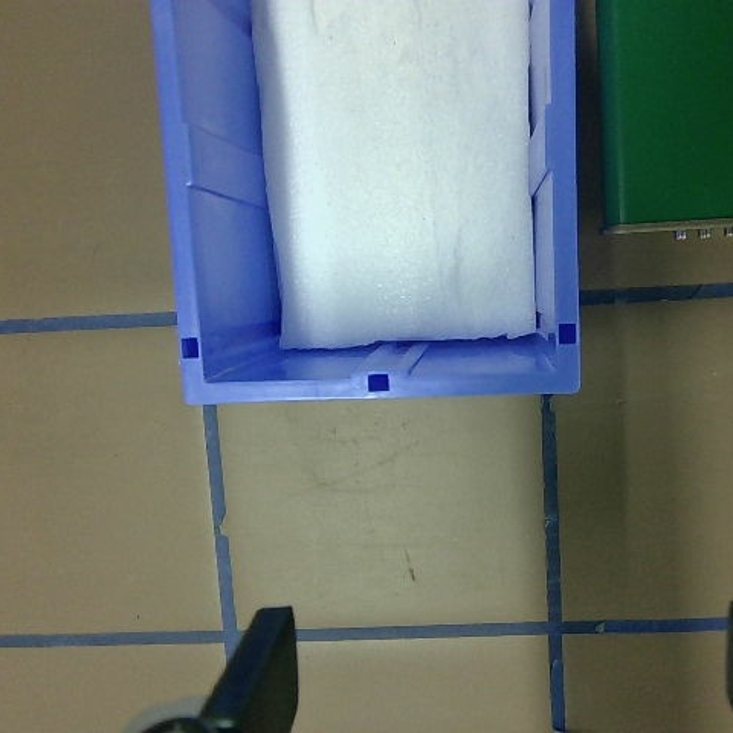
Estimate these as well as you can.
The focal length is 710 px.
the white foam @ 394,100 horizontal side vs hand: left
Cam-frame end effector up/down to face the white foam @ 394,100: up
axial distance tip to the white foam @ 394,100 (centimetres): 30.1
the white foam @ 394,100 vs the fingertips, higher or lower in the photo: higher
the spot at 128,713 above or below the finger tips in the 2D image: below
